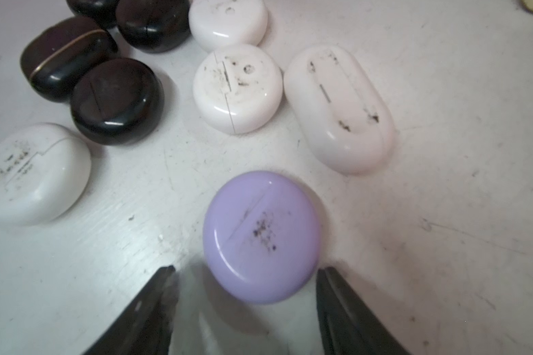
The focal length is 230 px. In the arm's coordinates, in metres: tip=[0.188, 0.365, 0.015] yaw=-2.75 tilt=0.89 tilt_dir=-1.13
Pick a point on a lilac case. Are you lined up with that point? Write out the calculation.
Lilac case: at (262, 236)
Where the gripper would land if lowered vertically: (251, 281)
Error right in the image ≈ 0.005 m
Error up in the image ≈ 0.014 m
Image right, in the arm's axes = (cos(yaw), sin(yaw)) = (cos(-2.75), sin(-2.75)) = (-0.924, -0.382)
Image up, in the arm's axes = (-sin(yaw), cos(yaw)) = (0.382, -0.924)
Move = error right × image right + error up × image up = 0.005 × (-0.924, -0.382) + 0.014 × (0.382, -0.924) = (0.001, -0.015) m
New position = tip + move = (0.188, 0.365) + (0.001, -0.015) = (0.189, 0.350) m
Distance to move = √(0.001² + (-0.015)²) = 0.015 m
Lined up (within 0.02 m)? 0.015 < 0.02, so yes
